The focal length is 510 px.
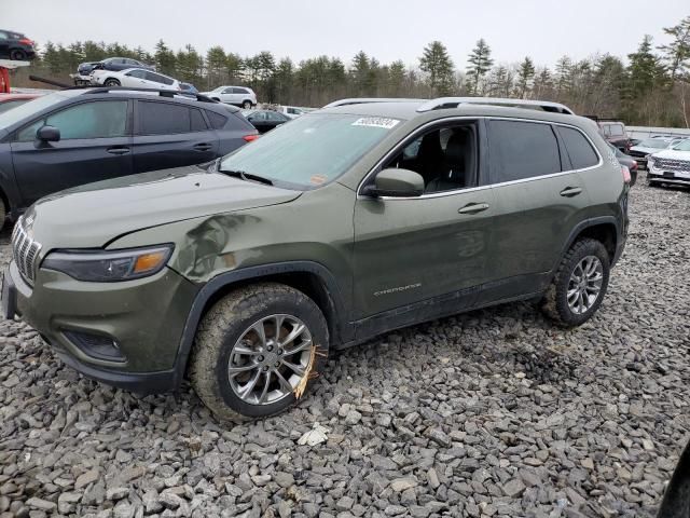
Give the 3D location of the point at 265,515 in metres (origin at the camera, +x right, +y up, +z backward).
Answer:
(-0.34, -1.11, -2.21)

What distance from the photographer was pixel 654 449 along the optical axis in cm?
284

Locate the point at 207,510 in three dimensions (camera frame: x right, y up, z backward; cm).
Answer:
(-60, -110, -222)

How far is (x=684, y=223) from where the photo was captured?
32.5ft

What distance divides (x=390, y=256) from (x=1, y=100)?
23.5ft

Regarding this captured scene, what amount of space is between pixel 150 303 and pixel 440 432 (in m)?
1.69

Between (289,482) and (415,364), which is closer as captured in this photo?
(289,482)

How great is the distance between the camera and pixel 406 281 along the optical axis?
3.09 metres

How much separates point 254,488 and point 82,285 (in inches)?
48.1

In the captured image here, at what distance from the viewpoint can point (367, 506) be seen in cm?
230

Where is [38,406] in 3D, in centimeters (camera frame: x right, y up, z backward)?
(-171, -82, -283)

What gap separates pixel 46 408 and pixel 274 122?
20.9m

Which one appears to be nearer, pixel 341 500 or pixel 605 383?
pixel 341 500

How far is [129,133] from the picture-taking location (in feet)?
19.5

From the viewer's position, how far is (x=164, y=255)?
2324 millimetres

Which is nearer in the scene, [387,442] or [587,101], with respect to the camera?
[387,442]

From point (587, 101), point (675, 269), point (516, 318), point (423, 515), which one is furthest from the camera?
point (587, 101)

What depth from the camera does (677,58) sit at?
49.7 m

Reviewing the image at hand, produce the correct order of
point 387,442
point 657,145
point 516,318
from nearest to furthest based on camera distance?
point 387,442 → point 516,318 → point 657,145

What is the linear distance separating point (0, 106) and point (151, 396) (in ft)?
21.0

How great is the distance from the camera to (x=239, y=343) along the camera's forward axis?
2.60 meters

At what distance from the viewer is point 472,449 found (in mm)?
2715

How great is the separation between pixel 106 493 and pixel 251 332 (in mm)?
965
